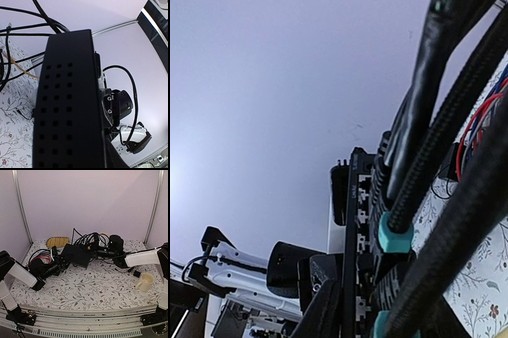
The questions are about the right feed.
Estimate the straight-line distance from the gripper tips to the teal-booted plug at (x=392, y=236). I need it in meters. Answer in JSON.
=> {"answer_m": 0.03}
